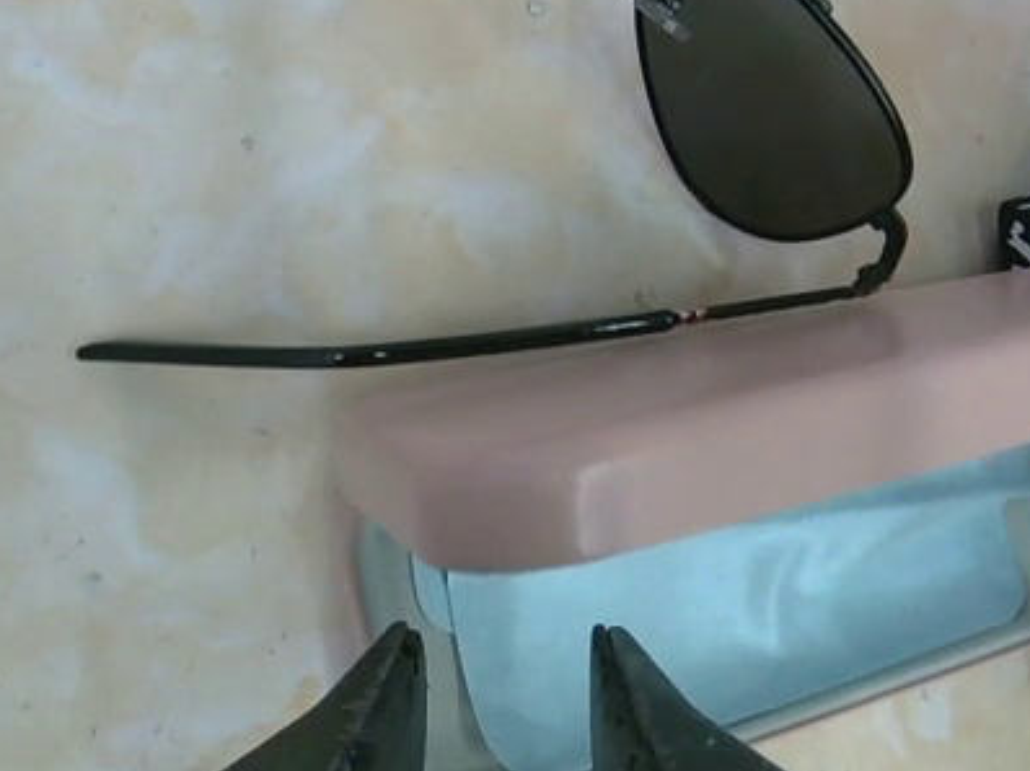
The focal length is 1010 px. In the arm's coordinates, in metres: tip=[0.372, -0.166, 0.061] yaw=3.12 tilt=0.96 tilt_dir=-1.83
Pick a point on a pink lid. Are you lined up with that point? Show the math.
Pink lid: at (588, 451)
Going straight down, the gripper lands at: (439, 638)
Gap right in the image ≈ -0.004 m
Gap up in the image ≈ 0.025 m
Image right, in the arm's axes = (cos(yaw), sin(yaw)) = (cos(3.12), sin(3.12)) = (-1.000, 0.022)
Image up, in the arm's axes = (-sin(yaw), cos(yaw)) = (-0.022, -1.000)
Move = gap right × image right + gap up × image up = -0.004 × (-1.000, 0.022) + 0.025 × (-0.022, -1.000) = (0.003, -0.025) m
Target = tip + move = (0.372, -0.166) + (0.003, -0.025) = (0.375, -0.191) m
Distance to move = √(0.003² + (-0.025)²) = 0.025 m
Lined up (within 0.02 m)? 0.025 ≥ 0.02, so no
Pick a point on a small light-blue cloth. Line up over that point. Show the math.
Small light-blue cloth: at (762, 614)
Going straight down, the gripper lands at: (439, 638)
Gap right in the image ≈ 0.069 m
Gap up in the image ≈ 0.003 m
Image right, in the arm's axes = (cos(yaw), sin(yaw)) = (cos(3.12), sin(3.12)) = (-1.000, 0.022)
Image up, in the arm's axes = (-sin(yaw), cos(yaw)) = (-0.022, -1.000)
Move = gap right × image right + gap up × image up = 0.069 × (-1.000, 0.022) + 0.003 × (-0.022, -1.000) = (-0.069, -0.001) m
Target = tip + move = (0.372, -0.166) + (-0.069, -0.001) = (0.303, -0.167) m
Distance to move = √((-0.069)² + (-0.001)²) = 0.069 m
Lined up to begin with (within 0.02 m)? 0.069 ≥ 0.02, so no
